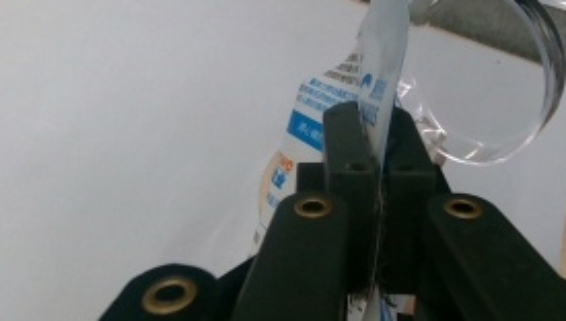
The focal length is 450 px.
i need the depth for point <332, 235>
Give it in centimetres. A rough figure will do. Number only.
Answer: 7
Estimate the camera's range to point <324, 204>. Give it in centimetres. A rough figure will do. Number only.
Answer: 8
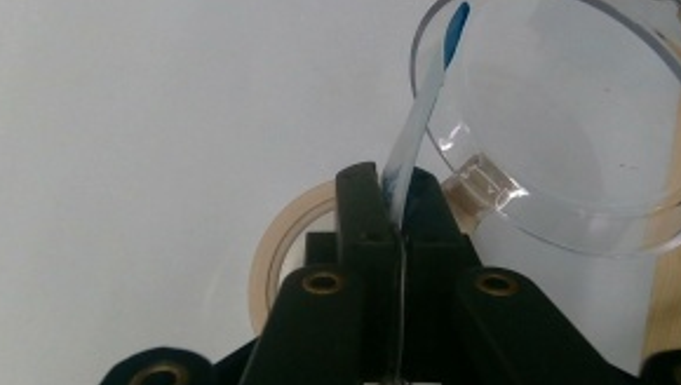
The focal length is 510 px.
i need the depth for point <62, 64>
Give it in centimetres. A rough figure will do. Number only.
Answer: 29
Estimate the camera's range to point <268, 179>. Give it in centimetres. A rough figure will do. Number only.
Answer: 27
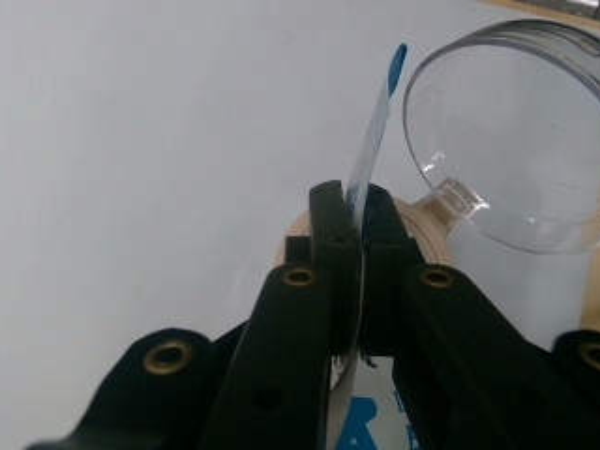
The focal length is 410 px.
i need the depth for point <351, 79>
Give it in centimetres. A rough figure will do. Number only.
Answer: 30
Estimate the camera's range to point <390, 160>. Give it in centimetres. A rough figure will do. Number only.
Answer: 29
